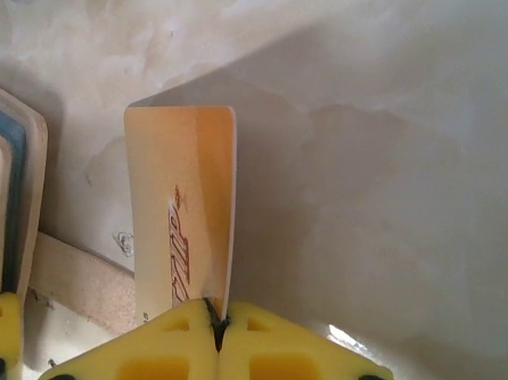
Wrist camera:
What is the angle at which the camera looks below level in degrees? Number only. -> 60
